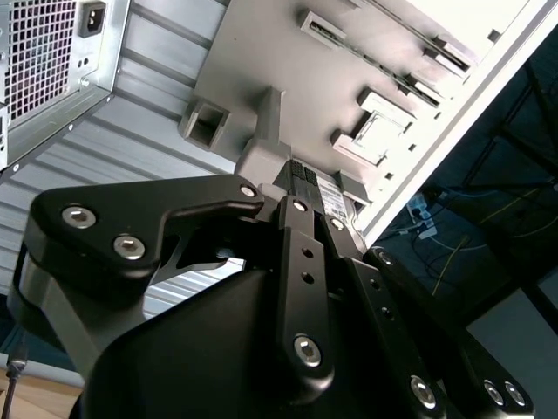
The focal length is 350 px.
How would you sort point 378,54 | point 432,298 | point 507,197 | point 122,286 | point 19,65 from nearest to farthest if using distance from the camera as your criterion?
point 122,286
point 432,298
point 19,65
point 378,54
point 507,197

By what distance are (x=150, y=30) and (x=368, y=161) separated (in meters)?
0.241

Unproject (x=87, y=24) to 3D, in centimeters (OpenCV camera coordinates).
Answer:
(-14.4, -13.9, 25.8)

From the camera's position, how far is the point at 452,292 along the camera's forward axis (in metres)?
1.687

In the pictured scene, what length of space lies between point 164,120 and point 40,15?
0.502 feet

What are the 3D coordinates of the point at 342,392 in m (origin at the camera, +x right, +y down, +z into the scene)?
(0.013, 0.037, 0.068)

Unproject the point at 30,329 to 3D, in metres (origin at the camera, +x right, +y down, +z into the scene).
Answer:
(-0.059, 0.029, 0.082)

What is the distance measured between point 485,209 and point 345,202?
1.312m

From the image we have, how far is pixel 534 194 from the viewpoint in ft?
4.457

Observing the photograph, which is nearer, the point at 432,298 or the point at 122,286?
the point at 122,286

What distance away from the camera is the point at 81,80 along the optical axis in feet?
0.944

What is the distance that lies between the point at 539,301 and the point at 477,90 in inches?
42.39

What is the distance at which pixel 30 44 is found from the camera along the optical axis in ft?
0.670

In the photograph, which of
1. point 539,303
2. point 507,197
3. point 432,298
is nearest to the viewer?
point 432,298

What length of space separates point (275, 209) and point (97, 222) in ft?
0.216

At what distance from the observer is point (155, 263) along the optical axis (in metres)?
0.071

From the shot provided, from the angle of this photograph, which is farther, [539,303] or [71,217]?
[539,303]

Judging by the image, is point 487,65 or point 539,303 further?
point 539,303

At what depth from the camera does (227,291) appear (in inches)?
3.08

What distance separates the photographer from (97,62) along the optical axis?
30.4cm

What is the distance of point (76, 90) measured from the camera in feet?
0.937

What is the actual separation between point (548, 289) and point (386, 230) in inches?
26.99

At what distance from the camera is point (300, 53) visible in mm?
309
